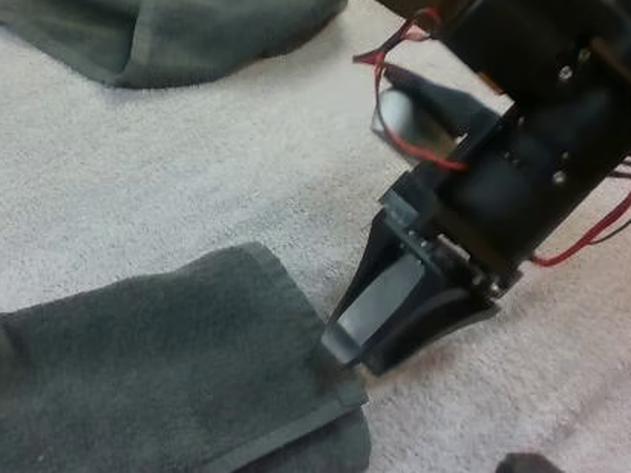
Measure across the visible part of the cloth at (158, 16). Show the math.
Real size ≈ 24.9 cm
Edges: (11, 29), (347, 0)
Size in pixels = √((347 − 11)² + (29 − 0)²) = 337 px
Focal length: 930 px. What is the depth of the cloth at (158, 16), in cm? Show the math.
Depth = focal length × real size / size in pixels = 930 × 24.9 / 337 = 68.7 cm
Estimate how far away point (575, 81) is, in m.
0.392
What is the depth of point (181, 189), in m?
0.575
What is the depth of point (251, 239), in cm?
55.0
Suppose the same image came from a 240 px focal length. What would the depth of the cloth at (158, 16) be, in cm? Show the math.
Depth = focal length × real size / size in pixels = 240 × 24.9 / 337 = 17.7 cm
